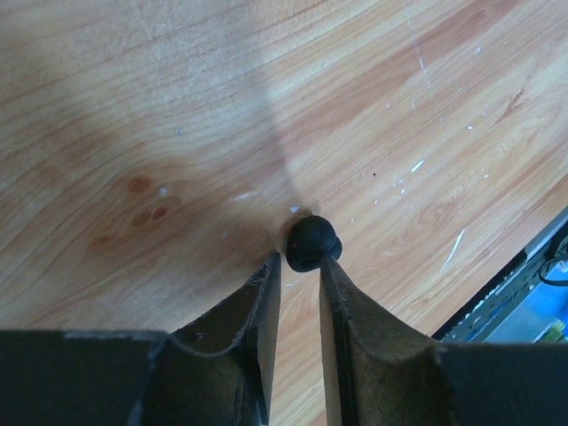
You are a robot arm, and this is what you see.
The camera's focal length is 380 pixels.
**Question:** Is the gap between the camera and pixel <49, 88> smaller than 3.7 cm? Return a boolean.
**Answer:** False

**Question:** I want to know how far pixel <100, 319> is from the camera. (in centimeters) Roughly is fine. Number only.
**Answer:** 12

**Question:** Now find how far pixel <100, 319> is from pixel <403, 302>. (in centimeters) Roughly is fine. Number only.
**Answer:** 19

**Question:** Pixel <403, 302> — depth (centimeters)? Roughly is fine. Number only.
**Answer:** 25

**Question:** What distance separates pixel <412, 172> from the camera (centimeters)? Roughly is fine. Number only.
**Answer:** 18

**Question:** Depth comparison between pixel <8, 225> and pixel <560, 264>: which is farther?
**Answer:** pixel <560, 264>

